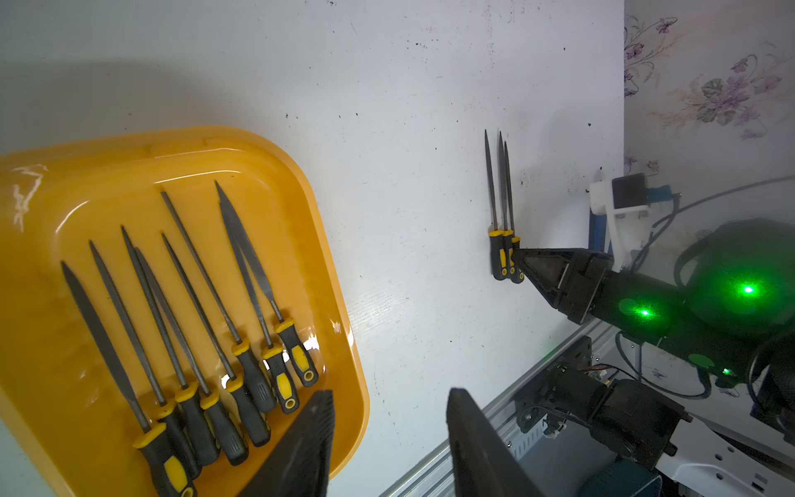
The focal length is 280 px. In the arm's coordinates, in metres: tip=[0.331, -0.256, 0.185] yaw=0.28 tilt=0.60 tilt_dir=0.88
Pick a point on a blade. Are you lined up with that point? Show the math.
Blade: pixel (241, 237)
Spot straight below the gripper: (295, 281)
Error right in the image ≈ -0.039 m
Error up in the image ≈ 0.039 m
Image right, in the arm's axes = (cos(yaw), sin(yaw)) = (cos(0.28), sin(0.28)) = (0.961, 0.276)
Image up, in the arm's axes = (-sin(yaw), cos(yaw)) = (-0.276, 0.961)
Move = error right · image right + error up · image up = -0.039 · (0.961, 0.276) + 0.039 · (-0.276, 0.961) = (-0.048, 0.027) m
Target = tip + move = (0.331, -0.256) + (-0.048, 0.027) = (0.283, -0.229) m
Length of the move = √((-0.048)² + 0.027²) = 0.055 m
Lined up (within 0.02 m)? 0.055 ≥ 0.02, so no
